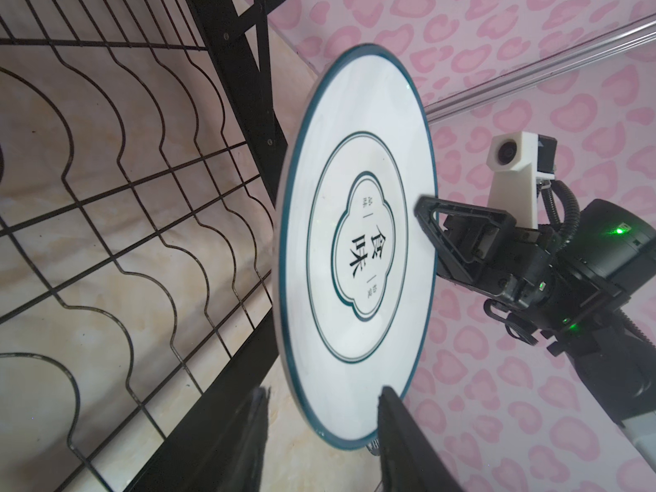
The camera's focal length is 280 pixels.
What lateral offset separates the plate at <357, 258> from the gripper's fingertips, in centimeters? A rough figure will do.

right: 2 cm

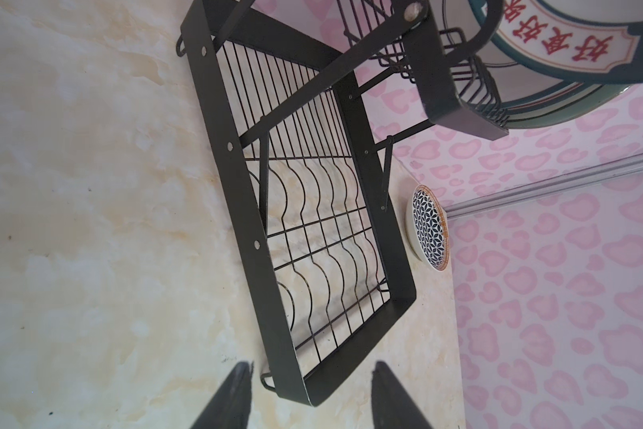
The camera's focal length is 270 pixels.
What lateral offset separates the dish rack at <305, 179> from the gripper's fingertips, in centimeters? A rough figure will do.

left: 1 cm

